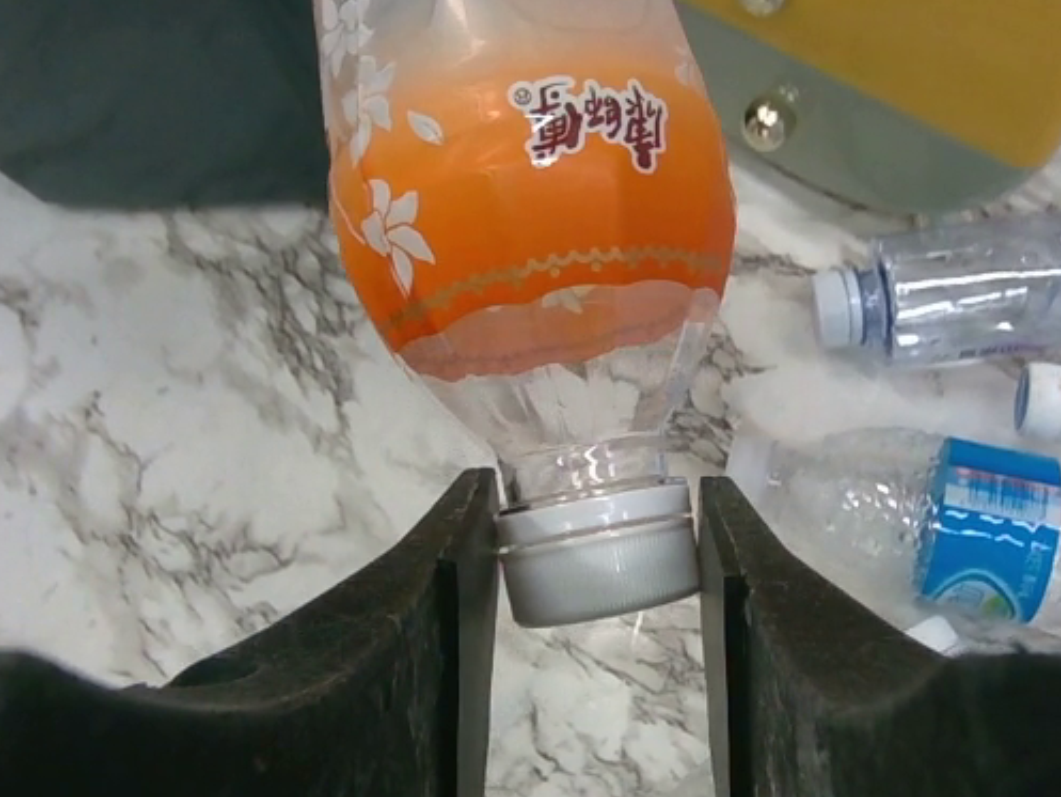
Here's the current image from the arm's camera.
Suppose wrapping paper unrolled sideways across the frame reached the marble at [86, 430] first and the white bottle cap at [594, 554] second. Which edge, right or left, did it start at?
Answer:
left
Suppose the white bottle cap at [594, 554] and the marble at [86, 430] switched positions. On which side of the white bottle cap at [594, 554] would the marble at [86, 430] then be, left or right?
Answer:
right
